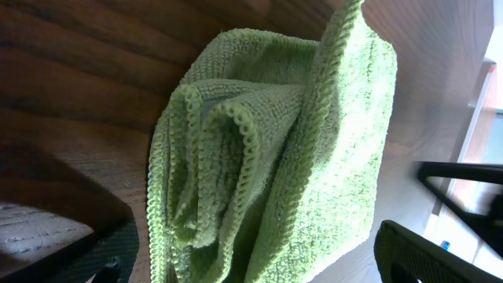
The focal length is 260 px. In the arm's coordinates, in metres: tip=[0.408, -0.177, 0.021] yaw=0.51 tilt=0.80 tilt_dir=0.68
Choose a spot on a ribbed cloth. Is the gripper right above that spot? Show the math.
Ribbed cloth: at (268, 141)
Going straight down, the gripper lands at: (250, 232)
Offset right in the image ≈ -0.002 m
Offset up in the image ≈ 0.038 m
Image right, in the arm's axes = (cos(yaw), sin(yaw)) = (cos(0.51), sin(0.51)) = (0.873, 0.488)
Image up, in the arm's axes = (-sin(yaw), cos(yaw)) = (-0.488, 0.873)
Move = offset right × image right + offset up × image up = -0.002 × (0.873, 0.488) + 0.038 × (-0.488, 0.873) = (-0.020, 0.032) m
New position = tip + move = (0.408, -0.177) + (-0.020, 0.032) = (0.388, -0.145) m
Length of the move = √((-0.020)² + 0.032²) = 0.038 m
Lined up (within 0.02 m)? 0.038 ≥ 0.02, so no
